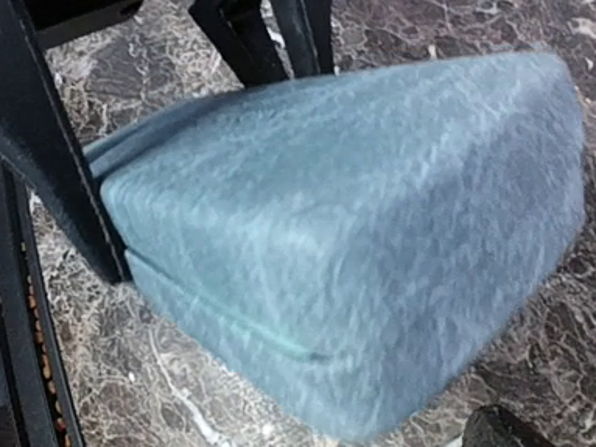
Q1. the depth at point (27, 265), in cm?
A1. 30.9

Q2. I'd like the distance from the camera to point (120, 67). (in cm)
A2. 34.2

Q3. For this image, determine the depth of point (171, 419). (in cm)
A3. 23.8

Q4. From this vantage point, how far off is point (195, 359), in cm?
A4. 24.6

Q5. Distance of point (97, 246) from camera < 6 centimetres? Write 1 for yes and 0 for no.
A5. 0

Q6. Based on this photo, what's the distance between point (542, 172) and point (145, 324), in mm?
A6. 228

